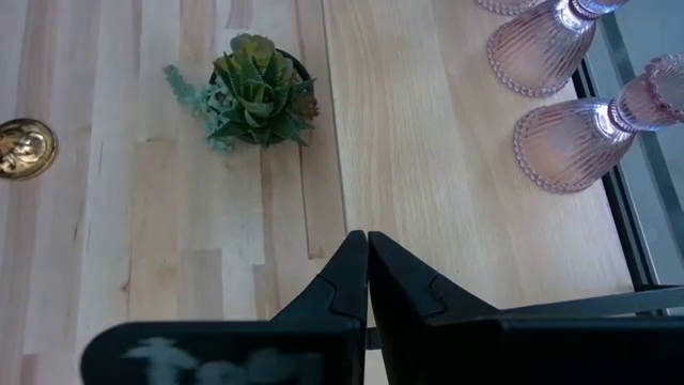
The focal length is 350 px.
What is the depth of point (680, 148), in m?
1.462
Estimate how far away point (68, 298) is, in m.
0.328
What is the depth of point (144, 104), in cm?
38.4
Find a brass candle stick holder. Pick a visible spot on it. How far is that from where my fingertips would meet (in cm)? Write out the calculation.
Where the fingertips would meet: at (374, 250), depth ≈ 10.9 cm
Brass candle stick holder: at (27, 137), depth ≈ 34.8 cm
Ahead = object depth − fingertip depth = 34.8 − 10.9 = 23.9 cm
Right of the fingertips ≈ -32.9 cm
Down from the fingertips ≈ -7.4 cm
Total distance = √(ahead² + right² + down²) = √(23.9² + (-32.9)² + (-7.4)²) = 41.3 cm
